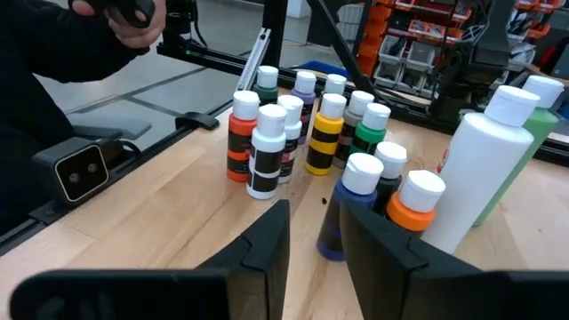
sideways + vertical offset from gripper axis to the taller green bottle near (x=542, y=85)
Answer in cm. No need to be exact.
21 to the right, 3 up

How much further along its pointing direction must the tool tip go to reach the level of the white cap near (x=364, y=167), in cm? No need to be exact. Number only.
10

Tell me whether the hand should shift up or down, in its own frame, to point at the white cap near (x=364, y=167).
down

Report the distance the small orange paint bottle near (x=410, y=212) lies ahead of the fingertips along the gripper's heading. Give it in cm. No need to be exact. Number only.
9

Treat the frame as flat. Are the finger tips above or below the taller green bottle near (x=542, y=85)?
below

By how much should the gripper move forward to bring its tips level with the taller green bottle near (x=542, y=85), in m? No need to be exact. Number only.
0.16

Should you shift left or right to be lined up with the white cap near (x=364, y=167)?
right

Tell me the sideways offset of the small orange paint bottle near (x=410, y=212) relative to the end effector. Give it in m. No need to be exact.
0.08 to the right

